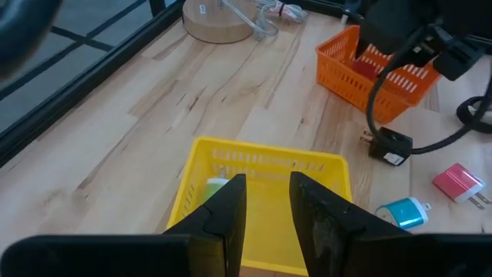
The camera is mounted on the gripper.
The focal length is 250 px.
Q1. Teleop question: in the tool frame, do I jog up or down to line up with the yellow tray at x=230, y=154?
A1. down

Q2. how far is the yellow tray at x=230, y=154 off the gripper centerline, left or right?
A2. left by 1.1 inches

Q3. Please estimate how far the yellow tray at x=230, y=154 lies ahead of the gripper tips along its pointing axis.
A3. approximately 5.7 inches

